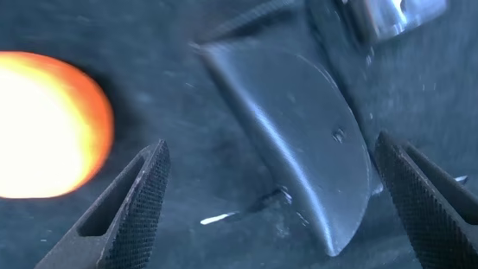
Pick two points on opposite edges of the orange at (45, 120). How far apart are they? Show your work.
Physical size: about 7.0 cm
Endpoints: (45, 56), (45, 196)
Size in the image = 196 - 56 = 140 px
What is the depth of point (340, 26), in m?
0.178
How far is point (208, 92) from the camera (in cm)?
18.1
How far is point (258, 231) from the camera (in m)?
0.232
